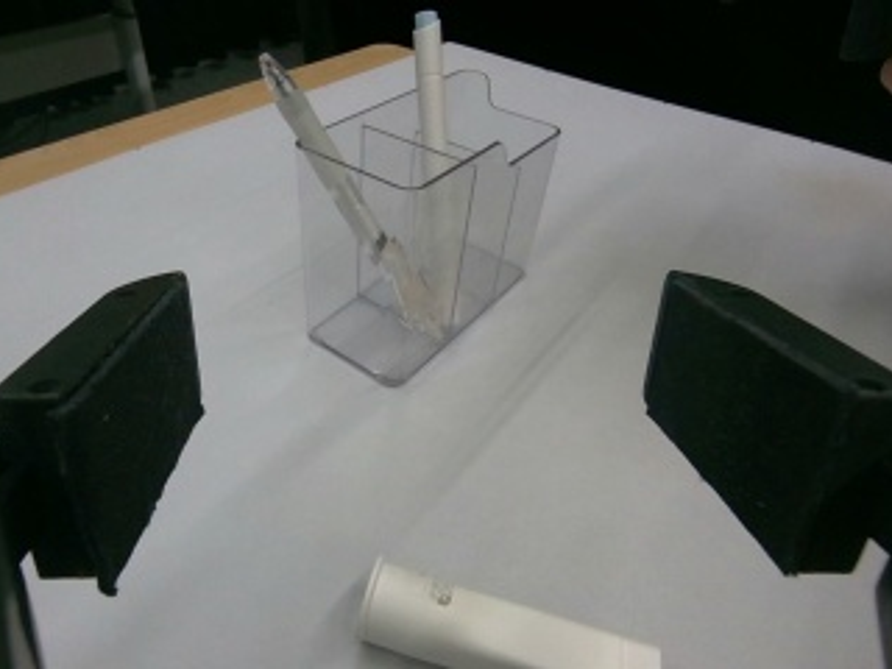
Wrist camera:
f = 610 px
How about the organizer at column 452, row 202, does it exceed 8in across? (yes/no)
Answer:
No.
